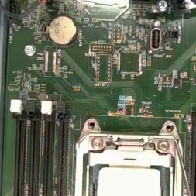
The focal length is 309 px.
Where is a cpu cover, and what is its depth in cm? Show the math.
Position in the image: (125, 143)
Edge pixels: (74, 181), (186, 175)
Apparent size = √((186 − 74)² + (181 − 175)²) = 112 px
True size ≈ 7.9 cm
Depth = focal length × true size / apparent size = 309 × 7.9 / 112 = 21.8 cm
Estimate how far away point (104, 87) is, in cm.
22.1
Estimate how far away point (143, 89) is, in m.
0.221
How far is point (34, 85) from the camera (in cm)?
22.1
